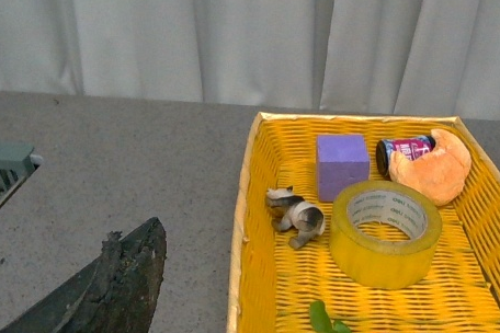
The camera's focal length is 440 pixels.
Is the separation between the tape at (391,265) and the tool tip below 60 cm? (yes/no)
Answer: yes
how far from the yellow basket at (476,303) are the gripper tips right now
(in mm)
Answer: 369
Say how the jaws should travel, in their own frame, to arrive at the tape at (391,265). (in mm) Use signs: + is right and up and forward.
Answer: [73, -224, 219]
